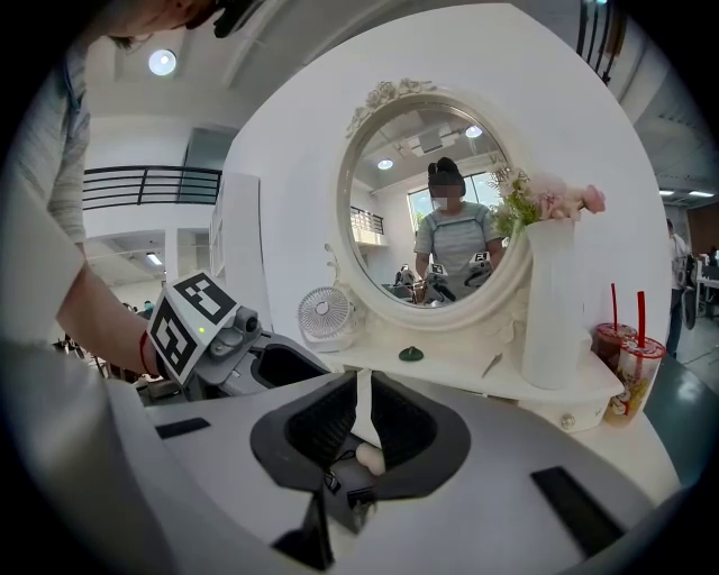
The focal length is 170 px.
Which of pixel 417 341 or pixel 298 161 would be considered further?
pixel 298 161

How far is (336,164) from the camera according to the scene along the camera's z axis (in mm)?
479

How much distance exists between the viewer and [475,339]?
12.75 inches

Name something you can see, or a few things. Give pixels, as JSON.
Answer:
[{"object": "raised lid", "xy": [363, 407]}]

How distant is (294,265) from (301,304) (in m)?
0.386

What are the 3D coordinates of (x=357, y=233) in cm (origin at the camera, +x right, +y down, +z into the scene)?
(-1.7, -18.6, 53.8)

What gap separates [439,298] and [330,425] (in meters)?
0.390

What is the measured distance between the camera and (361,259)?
1.746ft

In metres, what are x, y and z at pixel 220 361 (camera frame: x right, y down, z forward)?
(-0.129, 0.065, 0.120)

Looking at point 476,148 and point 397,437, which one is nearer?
point 397,437

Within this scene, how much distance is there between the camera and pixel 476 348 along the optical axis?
32.1 cm

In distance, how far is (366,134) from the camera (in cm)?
42.7

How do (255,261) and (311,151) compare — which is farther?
(255,261)

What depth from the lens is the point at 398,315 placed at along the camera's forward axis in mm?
423

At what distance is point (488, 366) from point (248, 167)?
2.092 m

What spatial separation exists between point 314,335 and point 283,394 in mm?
398

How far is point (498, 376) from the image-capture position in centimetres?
22.4

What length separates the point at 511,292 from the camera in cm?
26.2
